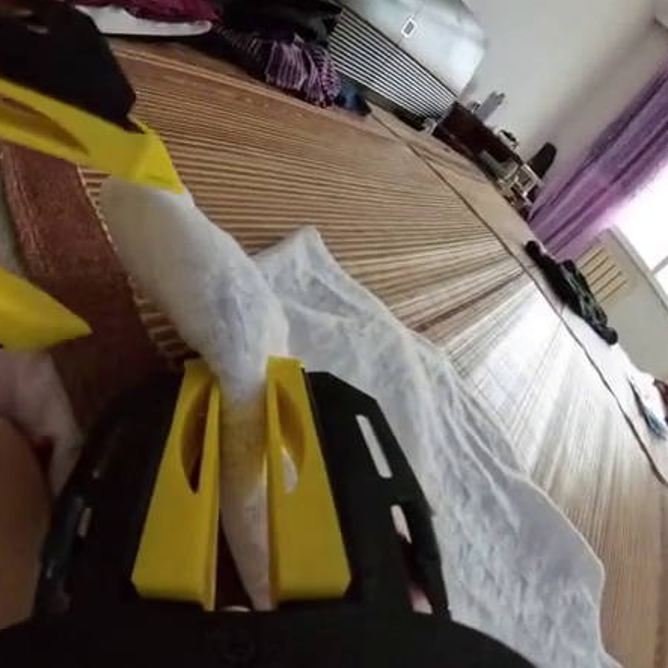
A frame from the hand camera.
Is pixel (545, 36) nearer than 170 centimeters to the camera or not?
no
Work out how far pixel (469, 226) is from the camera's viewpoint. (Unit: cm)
142.8 centimeters
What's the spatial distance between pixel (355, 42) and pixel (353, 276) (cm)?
191.4 centimeters
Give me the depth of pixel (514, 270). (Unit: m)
1.471 meters
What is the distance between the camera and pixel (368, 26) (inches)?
75.2 inches
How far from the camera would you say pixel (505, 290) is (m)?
1.231 meters
